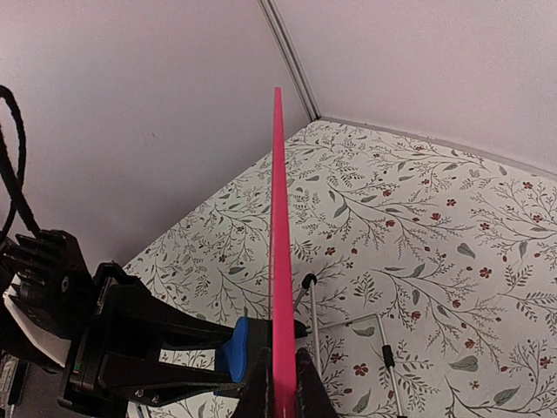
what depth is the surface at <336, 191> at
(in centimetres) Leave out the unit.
55.9
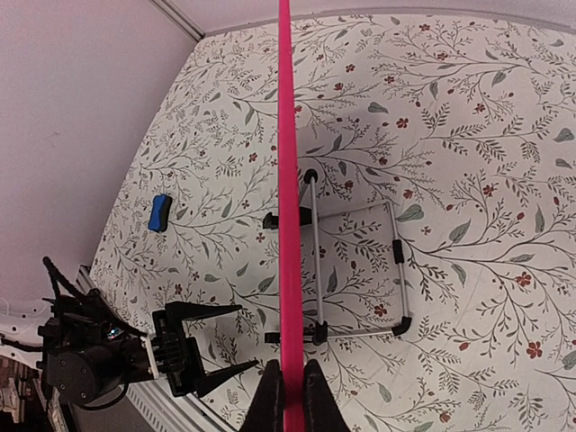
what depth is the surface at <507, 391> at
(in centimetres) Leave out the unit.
22.0
